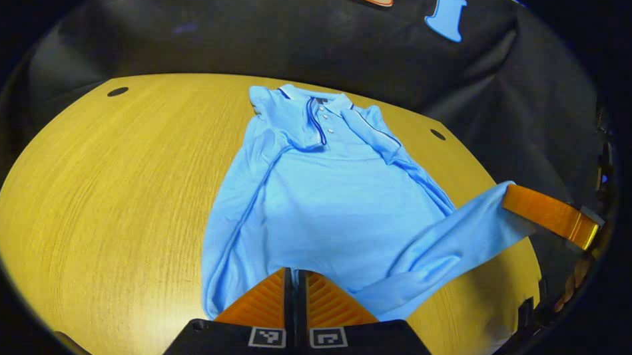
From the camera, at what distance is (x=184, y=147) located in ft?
0.71

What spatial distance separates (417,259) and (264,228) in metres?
0.15

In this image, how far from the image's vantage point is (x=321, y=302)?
0.09 m

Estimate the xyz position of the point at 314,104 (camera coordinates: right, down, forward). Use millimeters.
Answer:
(-1, -147, 359)

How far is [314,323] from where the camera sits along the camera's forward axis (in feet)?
0.24

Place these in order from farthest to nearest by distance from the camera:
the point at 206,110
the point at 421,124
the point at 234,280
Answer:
the point at 421,124 → the point at 206,110 → the point at 234,280

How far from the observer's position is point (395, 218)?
22.5 cm

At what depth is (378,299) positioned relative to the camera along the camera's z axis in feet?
0.45

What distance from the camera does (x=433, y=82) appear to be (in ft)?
1.66

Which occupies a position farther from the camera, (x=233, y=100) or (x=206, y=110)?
(x=233, y=100)

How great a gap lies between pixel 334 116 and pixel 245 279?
327 millimetres

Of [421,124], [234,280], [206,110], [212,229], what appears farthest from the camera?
[421,124]

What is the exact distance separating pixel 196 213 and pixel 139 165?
10.3 cm

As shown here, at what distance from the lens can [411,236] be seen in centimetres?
20.9

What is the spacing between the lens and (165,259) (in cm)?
12.2

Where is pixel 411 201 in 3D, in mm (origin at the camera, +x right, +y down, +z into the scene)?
(124, 34, 254)

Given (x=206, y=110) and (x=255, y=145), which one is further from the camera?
(x=206, y=110)

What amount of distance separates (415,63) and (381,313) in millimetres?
627

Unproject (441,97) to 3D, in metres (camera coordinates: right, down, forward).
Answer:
(0.409, -0.294, 0.558)

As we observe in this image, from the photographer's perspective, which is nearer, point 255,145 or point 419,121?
point 255,145

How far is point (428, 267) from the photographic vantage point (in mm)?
163

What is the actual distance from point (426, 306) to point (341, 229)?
0.425ft

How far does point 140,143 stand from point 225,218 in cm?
17.2
